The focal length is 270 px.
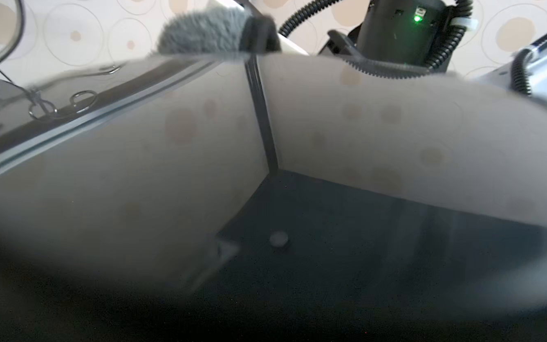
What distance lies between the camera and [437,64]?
8.41 inches

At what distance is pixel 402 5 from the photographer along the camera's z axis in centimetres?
19.6

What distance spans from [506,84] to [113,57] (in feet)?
2.136

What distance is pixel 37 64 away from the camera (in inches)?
18.33

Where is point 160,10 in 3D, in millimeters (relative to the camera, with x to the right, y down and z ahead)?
(-259, -346, 609)

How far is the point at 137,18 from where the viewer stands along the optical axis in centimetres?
57.2

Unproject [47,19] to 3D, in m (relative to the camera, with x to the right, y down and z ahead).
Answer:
(-0.388, -0.245, 0.450)

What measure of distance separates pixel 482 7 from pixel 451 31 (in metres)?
0.490

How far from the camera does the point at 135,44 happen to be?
594 mm

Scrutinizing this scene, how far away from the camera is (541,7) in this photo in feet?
1.669

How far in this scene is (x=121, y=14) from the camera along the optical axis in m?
0.544

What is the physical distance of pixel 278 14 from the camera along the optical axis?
2.477 feet

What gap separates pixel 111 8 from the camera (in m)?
0.525

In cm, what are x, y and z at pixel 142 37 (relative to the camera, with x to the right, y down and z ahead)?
(-29.6, -28.3, 60.1)
